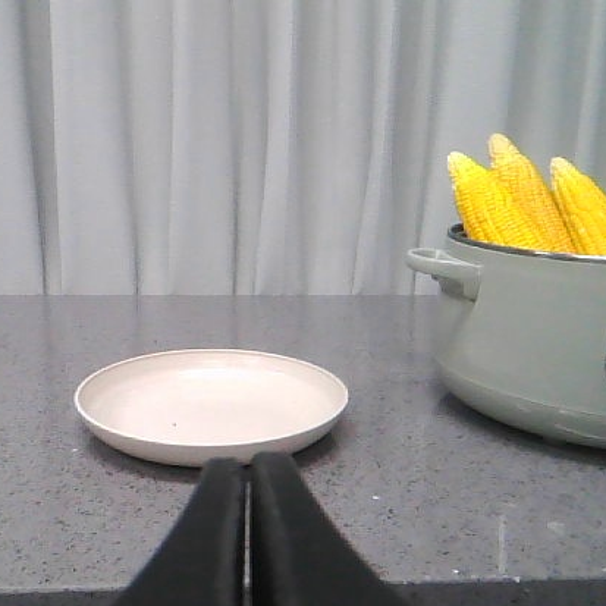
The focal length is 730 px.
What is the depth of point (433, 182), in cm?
94.7
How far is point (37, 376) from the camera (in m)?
0.64
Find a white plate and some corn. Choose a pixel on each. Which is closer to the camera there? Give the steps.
White plate: at (178, 407), depth ≈ 54.9 cm
Corn: at (592, 216), depth ≈ 60.7 cm
Compare the depths: 54.9 < 60.7
Answer: white plate
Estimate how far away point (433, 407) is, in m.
0.58
